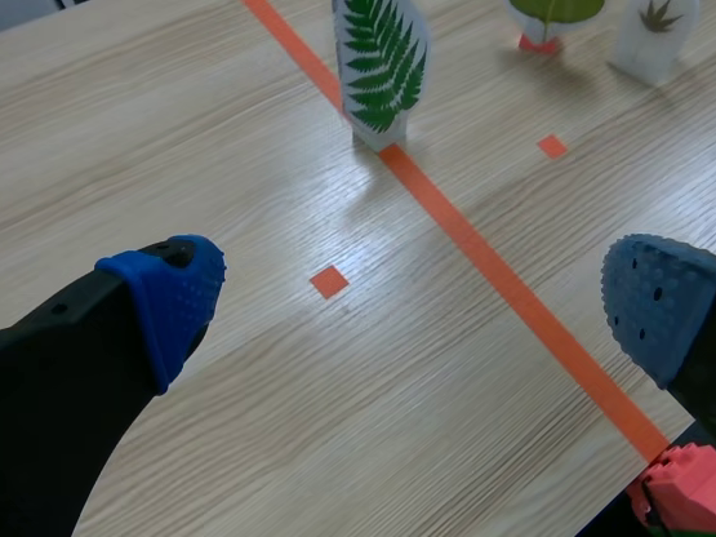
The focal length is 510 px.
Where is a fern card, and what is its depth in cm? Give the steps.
Pixel: (382, 32)
Edge pixels: (335, 37), (428, 29)
Span in the image = sqrt((428 - 335)**2 + (37 - 29)**2) = 93 px
Actual span ~ 6.2 cm
Depth = focal length * actual span / span in the image = 510 * 6.2 / 93 = 34.0 cm
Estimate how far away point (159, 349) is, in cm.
9.3
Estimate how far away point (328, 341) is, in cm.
33.4
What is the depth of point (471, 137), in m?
0.42
